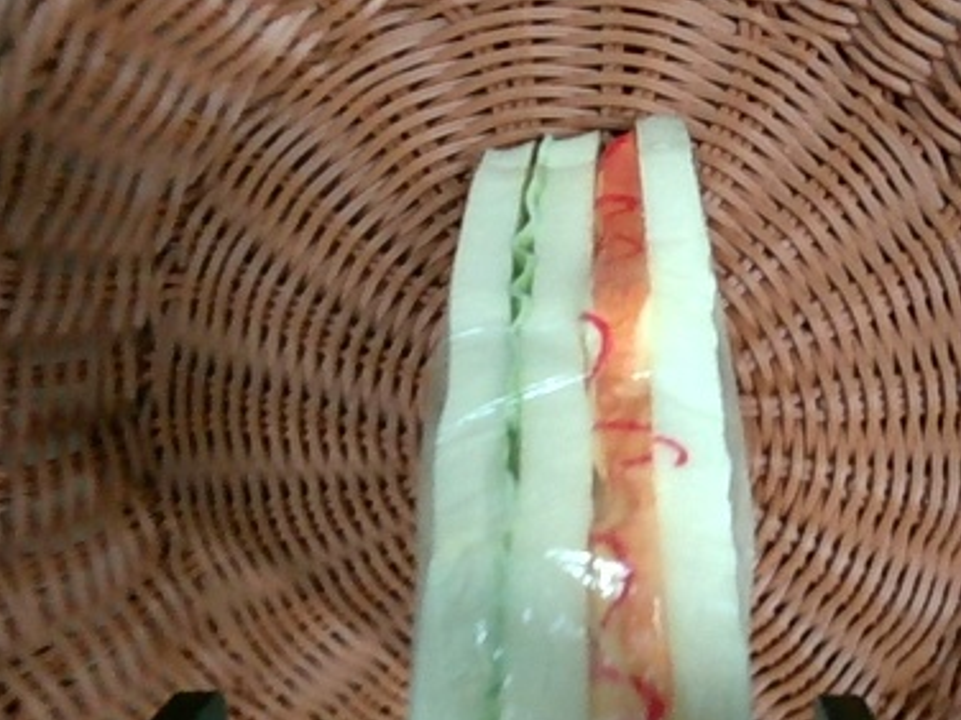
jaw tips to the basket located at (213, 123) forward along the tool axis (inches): 3
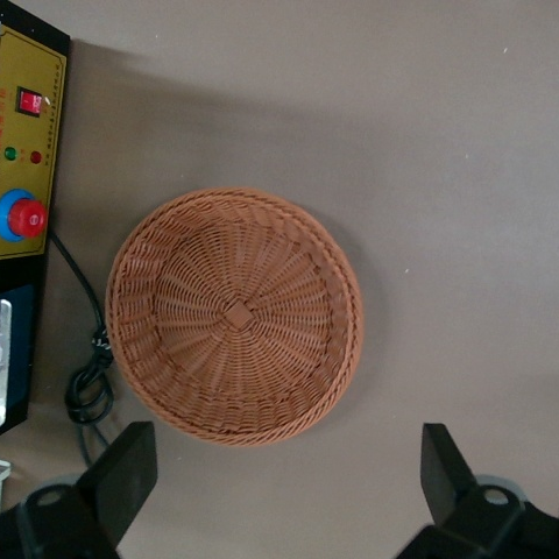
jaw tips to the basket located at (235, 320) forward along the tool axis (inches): 15
